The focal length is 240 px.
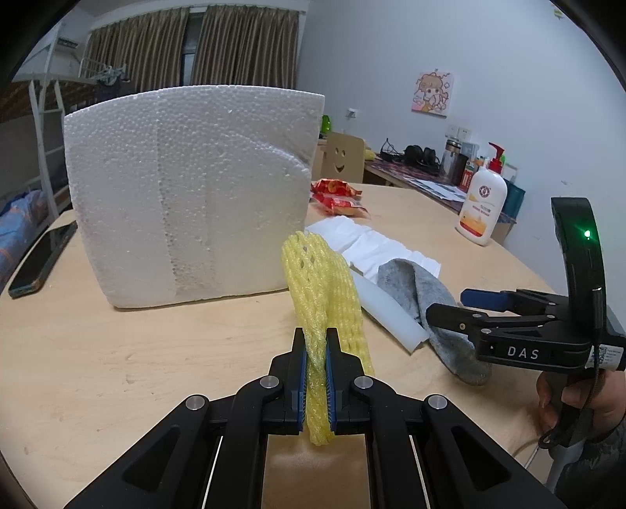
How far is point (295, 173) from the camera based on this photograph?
0.490 feet

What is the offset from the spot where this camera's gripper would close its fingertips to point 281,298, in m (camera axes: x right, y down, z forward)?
(-0.028, -0.013, 0.072)

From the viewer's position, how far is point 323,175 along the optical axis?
118.9 centimetres

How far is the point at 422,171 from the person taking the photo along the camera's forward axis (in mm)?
1056

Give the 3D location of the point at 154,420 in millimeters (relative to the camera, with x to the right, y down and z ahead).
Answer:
(-94, 87, 98)

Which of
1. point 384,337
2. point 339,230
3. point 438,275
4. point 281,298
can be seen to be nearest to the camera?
point 384,337

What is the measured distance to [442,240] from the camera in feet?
1.202

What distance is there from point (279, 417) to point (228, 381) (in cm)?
8.7

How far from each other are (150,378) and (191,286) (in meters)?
0.077

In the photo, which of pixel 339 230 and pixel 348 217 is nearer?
pixel 339 230

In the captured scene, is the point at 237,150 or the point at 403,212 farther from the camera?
the point at 403,212

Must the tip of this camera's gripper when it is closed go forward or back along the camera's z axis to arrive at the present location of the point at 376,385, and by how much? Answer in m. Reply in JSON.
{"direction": "back", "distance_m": 0.057}

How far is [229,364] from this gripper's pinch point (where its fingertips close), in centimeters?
6.3

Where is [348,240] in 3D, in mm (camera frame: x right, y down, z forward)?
(42, -38, 288)

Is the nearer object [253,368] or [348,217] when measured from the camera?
[253,368]

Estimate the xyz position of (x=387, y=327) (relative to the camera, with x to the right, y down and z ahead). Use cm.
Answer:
(5.8, 4.4, 18.1)

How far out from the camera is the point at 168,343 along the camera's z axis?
0.145 metres

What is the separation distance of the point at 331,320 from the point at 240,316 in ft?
0.295

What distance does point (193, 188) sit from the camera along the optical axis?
12.7cm

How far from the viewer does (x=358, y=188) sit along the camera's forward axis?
0.523 metres

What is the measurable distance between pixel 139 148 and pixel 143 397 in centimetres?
14.9

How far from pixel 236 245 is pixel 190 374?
94 mm

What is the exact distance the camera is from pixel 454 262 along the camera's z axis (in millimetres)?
311

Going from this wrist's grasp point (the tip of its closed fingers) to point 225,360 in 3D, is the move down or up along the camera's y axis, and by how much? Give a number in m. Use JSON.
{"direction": "down", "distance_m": 0.024}

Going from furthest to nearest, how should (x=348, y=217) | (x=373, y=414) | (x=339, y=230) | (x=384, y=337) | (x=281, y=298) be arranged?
(x=348, y=217) → (x=339, y=230) → (x=281, y=298) → (x=384, y=337) → (x=373, y=414)

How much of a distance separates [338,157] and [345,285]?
1.032 meters

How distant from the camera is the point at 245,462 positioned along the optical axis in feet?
0.137
